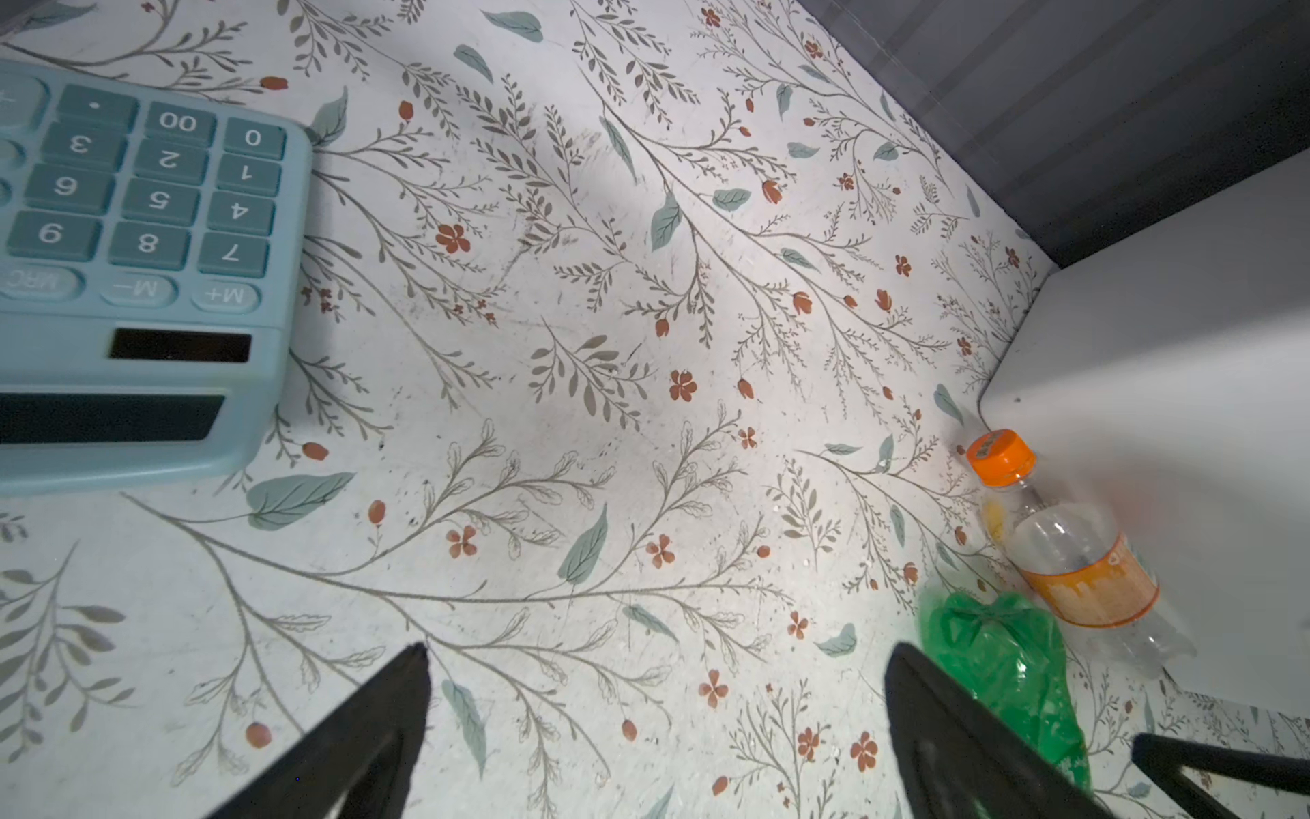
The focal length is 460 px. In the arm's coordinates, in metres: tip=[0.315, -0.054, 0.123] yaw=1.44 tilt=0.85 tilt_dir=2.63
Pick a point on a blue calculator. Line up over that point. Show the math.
Blue calculator: at (142, 284)
Going straight down, the gripper lands at: (548, 622)
Error right in the picture ≈ -0.139 m
Error up in the picture ≈ 0.101 m
Picture right, in the arm's axes = (cos(yaw), sin(yaw)) = (cos(1.44), sin(1.44)) = (0.130, 0.991)
Picture up, in the arm's axes = (-sin(yaw), cos(yaw)) = (-0.991, 0.130)
Move = error right · picture right + error up · picture up = -0.139 · (0.130, 0.991) + 0.101 · (-0.991, 0.130) = (-0.118, -0.125) m
Goal = tip + move = (0.315, -0.054) + (-0.118, -0.125) = (0.197, -0.179) m
Distance to move = √((-0.118)² + (-0.125)²) = 0.172 m
Lined up already (within 0.02 m)? 0.172 ≥ 0.02, so no
